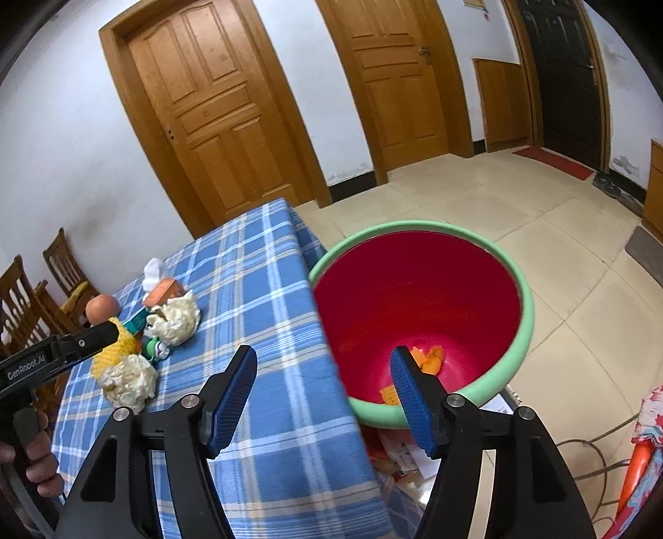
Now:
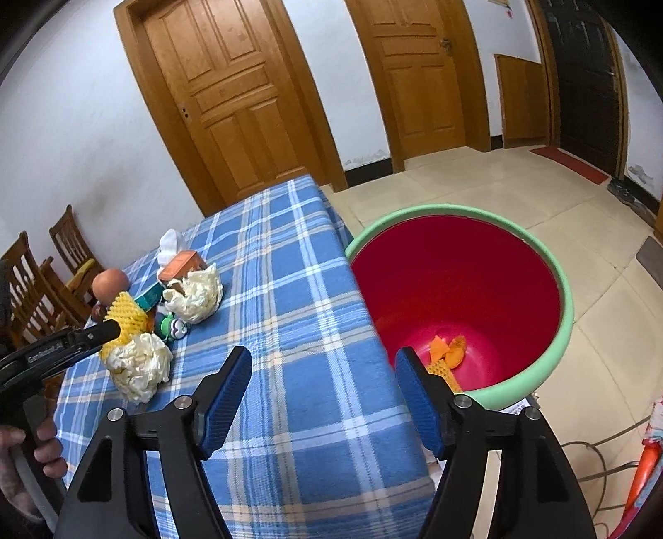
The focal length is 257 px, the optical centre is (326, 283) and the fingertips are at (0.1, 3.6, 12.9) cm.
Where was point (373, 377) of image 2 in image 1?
[323, 390]
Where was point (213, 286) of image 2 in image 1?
[191, 311]
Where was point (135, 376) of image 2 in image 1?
[125, 392]
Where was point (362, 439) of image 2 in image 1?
[311, 445]
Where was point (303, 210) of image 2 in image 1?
[273, 235]
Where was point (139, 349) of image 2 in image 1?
[127, 369]
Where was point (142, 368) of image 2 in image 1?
[131, 385]
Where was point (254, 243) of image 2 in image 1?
[229, 268]
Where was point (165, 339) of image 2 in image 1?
[150, 360]
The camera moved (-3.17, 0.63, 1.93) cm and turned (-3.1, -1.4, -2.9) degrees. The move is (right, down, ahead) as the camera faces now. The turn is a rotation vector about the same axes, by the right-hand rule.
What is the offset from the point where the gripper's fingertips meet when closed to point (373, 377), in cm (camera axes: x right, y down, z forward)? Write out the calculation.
In image 1: (323, 390)
Lens distortion: too large to triangulate
Depth by eye: about 15.3 cm
Right of the camera: about 3.0 cm
Down from the camera: about 5.9 cm
Offset = (right, down, depth) - fingertips = (3.0, 5.9, 15.3) - (0.1, 3.6, 12.9) = (2.9, 2.3, 2.4) cm
Between the fingers? no
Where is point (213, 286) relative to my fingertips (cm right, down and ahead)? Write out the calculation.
In image 1: (191, 311)
Lens distortion: too large to triangulate
Depth by eye: about 24.3 cm
Right of the camera: about -11.4 cm
Down from the camera: about 0.3 cm
Offset = (right, down, depth) - fingertips = (-11.4, 0.3, 24.3) - (0.1, 3.6, 12.9) = (-11.5, -3.3, 11.4) cm
Between the fingers? no
